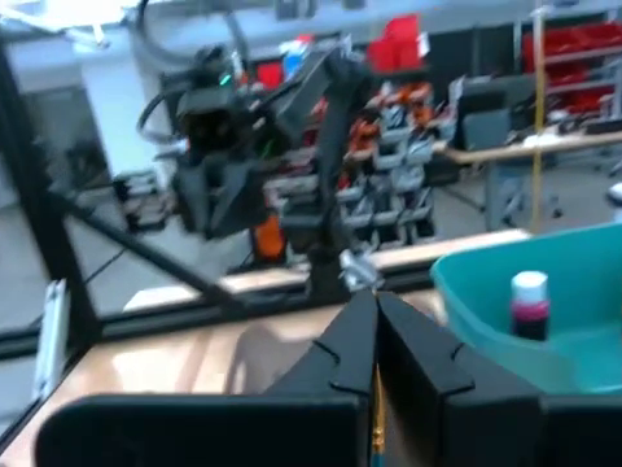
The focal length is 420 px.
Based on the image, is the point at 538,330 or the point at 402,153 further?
the point at 402,153

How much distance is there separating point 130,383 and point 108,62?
16.853ft

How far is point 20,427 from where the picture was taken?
46.4 centimetres

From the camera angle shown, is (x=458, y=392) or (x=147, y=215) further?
(x=147, y=215)

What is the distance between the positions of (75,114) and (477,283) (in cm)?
541.5

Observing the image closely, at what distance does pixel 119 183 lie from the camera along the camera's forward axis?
379 mm

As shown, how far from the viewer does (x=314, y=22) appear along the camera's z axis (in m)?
4.62

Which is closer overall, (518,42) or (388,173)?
(388,173)

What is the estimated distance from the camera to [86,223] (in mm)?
569

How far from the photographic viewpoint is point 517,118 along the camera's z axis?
2269 millimetres

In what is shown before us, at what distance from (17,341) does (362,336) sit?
0.73 meters

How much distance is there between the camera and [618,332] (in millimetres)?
430

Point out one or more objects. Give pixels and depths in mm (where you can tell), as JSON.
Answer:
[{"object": "brush", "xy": [379, 437]}, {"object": "teal bin", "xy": [590, 292], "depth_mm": 434}]

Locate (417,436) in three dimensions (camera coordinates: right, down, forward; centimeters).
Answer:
(1.8, 3.4, 6.8)

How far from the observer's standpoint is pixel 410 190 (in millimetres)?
2199

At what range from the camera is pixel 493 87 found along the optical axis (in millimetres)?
2030

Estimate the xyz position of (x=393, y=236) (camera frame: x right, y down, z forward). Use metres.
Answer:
(0.460, 0.018, 2.289)

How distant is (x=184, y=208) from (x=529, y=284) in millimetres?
319
